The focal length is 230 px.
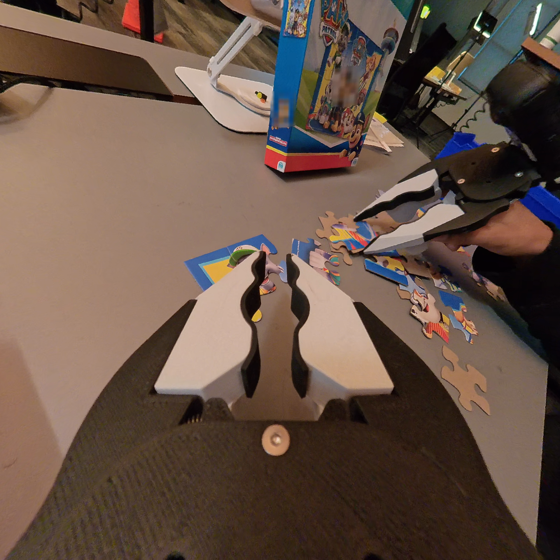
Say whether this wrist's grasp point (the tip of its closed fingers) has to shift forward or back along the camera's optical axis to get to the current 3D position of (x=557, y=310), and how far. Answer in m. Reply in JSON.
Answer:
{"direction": "forward", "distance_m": 0.134}

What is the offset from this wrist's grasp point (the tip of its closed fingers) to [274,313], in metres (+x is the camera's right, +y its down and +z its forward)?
(-0.005, 0.044, 0.049)

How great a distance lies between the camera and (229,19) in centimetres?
331.8

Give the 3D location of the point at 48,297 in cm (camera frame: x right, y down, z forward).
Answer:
(-14.2, 1.1, 14.4)

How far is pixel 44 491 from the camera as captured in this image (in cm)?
10.5

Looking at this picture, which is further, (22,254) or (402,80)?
(402,80)

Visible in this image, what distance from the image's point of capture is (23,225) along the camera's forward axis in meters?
0.161

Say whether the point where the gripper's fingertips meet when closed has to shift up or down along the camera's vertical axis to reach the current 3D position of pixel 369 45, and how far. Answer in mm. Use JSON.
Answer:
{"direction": "up", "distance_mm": 270}

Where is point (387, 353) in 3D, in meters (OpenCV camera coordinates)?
(0.034, 0.023, 0.074)

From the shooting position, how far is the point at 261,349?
0.180 m

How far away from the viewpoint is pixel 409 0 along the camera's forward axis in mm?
286

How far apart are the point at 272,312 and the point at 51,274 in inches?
6.02

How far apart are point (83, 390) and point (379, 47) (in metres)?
0.457

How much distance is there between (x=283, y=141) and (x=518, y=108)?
0.210m

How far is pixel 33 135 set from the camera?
20.3cm

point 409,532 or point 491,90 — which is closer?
point 409,532

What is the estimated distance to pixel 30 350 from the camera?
0.128 meters

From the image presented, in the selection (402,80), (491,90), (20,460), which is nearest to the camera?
(20,460)

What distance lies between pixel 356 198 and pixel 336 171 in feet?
0.215

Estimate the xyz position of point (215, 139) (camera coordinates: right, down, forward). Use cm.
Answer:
(-8.5, -18.6, 31.1)

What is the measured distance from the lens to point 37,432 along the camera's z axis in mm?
113

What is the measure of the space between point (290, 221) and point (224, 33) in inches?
158.38

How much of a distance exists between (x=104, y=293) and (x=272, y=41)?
5.066 meters

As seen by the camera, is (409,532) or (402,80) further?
(402,80)

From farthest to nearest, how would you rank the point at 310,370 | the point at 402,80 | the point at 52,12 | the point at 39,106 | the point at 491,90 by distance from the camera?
the point at 402,80 → the point at 52,12 → the point at 39,106 → the point at 491,90 → the point at 310,370

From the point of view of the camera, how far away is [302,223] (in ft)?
0.941

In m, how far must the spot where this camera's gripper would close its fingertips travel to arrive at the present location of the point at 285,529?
0.127
